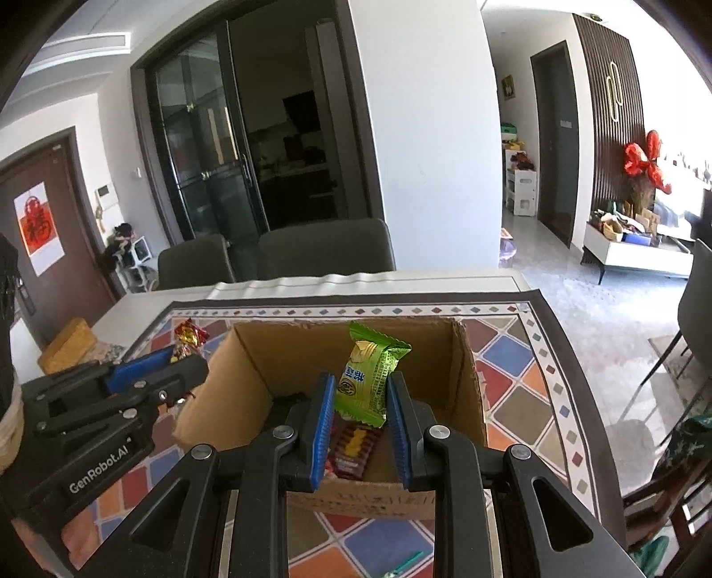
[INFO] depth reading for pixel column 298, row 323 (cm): 26.0
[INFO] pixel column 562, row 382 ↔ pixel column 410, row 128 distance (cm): 115.9
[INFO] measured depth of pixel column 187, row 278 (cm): 85.2
